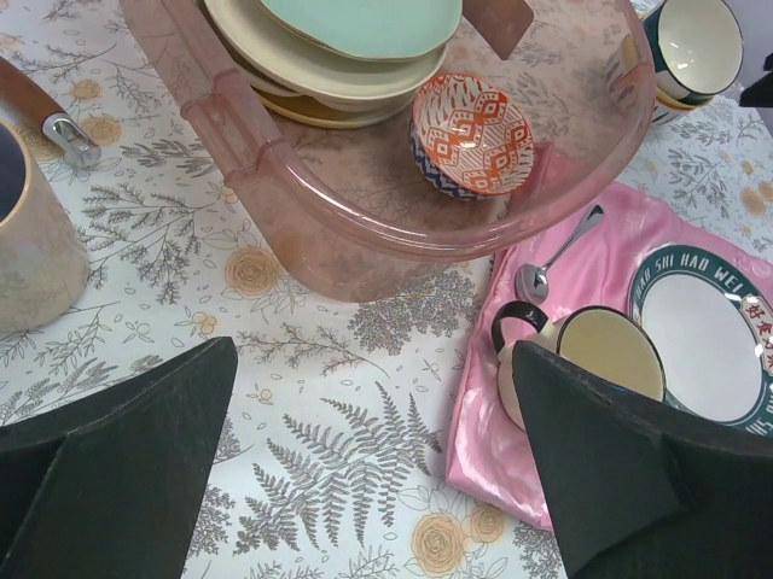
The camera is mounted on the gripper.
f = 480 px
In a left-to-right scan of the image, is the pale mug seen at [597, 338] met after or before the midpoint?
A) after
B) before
A)
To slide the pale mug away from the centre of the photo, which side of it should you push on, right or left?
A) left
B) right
A)
